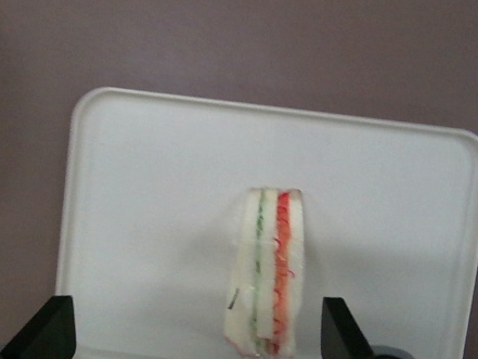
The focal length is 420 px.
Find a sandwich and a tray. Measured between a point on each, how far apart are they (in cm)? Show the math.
Sandwich: pixel (268, 271), depth ≈ 36.1 cm
Tray: pixel (143, 228), depth ≈ 39.0 cm
Difference in the image plane ≈ 11.8 cm
Depth difference = 39.0 - 36.1 = 2.9 cm
Distance = √(difference in the image plane² + depth difference²) = √(11.8² + 2.9²) = 12.2 cm
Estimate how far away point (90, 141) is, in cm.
38.6
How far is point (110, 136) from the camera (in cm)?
38.6
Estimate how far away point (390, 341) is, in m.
0.387
